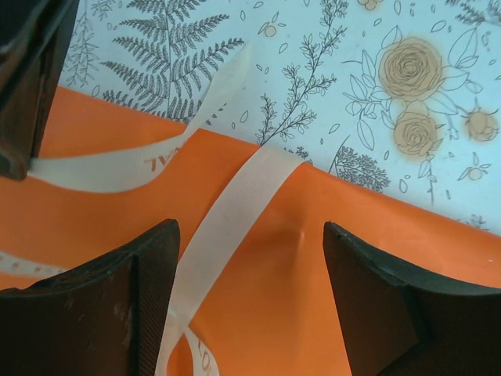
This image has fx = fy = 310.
Is the paper at (376, 89) positioned to the left or right of the gripper in this frame?

right

gripper pushed 63 millimetres where it points... still short of the paper at (376, 89)? Reply YES or NO.

YES

